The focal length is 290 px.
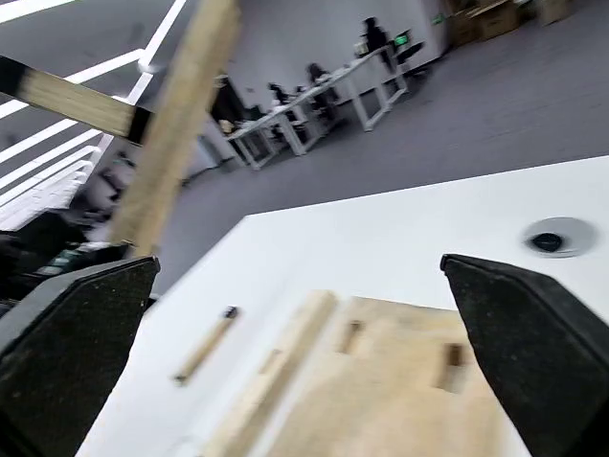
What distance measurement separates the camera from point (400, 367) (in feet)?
0.717

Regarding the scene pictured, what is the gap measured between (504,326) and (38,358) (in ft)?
0.315

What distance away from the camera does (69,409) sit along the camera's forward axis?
5.6cm

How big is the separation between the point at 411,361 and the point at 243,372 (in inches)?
8.27

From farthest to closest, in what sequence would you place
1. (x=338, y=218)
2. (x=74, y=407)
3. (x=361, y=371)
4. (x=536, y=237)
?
1. (x=338, y=218)
2. (x=536, y=237)
3. (x=361, y=371)
4. (x=74, y=407)

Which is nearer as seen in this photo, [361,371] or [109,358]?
[109,358]

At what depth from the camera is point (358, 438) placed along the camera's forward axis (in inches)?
7.56

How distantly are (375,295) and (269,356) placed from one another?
138 millimetres

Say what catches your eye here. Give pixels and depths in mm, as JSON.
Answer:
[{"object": "thin loose stick", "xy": [204, 346], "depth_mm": 405}]

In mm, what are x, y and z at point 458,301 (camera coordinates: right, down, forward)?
(47, 22, 88)

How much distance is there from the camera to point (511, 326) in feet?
0.214

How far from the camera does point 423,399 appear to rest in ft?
0.632

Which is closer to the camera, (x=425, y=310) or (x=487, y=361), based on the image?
(x=487, y=361)

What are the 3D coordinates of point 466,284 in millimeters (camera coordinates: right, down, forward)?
(46, 16, 82)

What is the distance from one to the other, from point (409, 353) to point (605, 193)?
26.3 centimetres

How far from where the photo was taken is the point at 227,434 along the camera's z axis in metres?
0.256

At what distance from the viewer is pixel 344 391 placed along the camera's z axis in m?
0.226

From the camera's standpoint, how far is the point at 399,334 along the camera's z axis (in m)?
0.244
